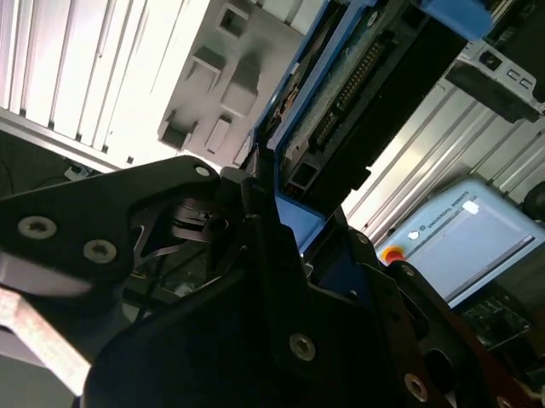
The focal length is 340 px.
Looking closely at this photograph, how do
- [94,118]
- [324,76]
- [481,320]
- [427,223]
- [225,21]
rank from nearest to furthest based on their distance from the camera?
[324,76], [225,21], [94,118], [427,223], [481,320]

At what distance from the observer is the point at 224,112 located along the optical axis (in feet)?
1.535

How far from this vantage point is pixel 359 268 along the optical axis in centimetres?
10.6

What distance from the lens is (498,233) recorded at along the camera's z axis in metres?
0.557

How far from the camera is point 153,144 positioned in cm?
50.9

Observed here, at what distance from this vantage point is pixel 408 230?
0.541m

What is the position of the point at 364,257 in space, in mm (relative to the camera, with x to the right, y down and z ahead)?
(32, 19, 116)

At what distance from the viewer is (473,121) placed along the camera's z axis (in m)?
0.484

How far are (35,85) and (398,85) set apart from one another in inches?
20.67

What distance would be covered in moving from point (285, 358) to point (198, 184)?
59 mm

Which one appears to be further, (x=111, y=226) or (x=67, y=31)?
(x=67, y=31)

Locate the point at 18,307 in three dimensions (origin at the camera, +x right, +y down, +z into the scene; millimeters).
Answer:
(-50, 21, 66)

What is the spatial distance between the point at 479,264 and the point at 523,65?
36.7 cm

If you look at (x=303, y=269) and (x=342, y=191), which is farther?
(x=342, y=191)

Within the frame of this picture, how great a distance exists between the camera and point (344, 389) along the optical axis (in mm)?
68

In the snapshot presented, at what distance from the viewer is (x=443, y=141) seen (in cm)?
50.1

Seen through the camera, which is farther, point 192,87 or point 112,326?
point 192,87

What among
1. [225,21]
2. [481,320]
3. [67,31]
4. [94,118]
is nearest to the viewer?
[225,21]

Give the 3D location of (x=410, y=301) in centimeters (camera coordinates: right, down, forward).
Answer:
(4.6, 3.3, 11.2)

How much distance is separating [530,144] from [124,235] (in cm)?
60.9

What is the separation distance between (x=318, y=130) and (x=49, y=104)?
498mm

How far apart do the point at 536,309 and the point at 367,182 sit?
2077 millimetres

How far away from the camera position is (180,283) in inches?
69.76
